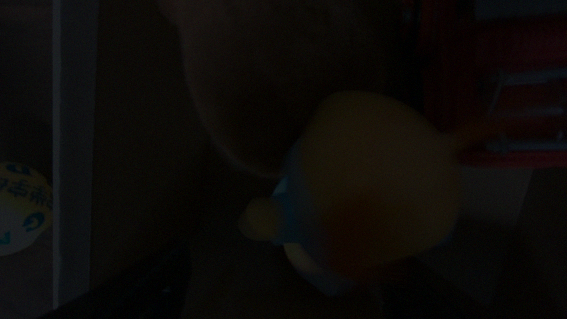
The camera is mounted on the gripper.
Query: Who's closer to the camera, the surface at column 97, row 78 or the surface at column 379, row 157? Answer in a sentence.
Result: In the depth comparison of the surface at column 97, row 78 and the surface at column 379, row 157, the closer one is the surface at column 379, row 157.
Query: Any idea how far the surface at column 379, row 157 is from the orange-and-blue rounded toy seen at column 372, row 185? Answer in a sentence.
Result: The segment joining the surface at column 379, row 157 and the orange-and-blue rounded toy seen at column 372, row 185 has a length of 7 mm.
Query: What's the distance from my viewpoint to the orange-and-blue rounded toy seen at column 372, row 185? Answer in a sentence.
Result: From the viewpoint of this photo, the orange-and-blue rounded toy seen at column 372, row 185 is 73 mm away.
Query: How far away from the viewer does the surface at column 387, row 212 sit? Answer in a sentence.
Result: The estimated depth of the surface at column 387, row 212 from the camera is 74 mm.
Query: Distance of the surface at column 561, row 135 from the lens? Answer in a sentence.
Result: The scene depth at the surface at column 561, row 135 is 81 mm.
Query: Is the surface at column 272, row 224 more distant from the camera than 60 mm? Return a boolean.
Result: true
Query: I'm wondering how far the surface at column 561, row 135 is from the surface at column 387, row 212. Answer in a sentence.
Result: The Euclidean distance from the surface at column 387, row 212 to the surface at column 561, row 135 measures 56 mm.
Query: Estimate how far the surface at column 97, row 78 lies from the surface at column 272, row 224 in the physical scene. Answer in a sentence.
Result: The actual distance between the surface at column 272, row 224 and the surface at column 97, row 78 is close to 74 mm.
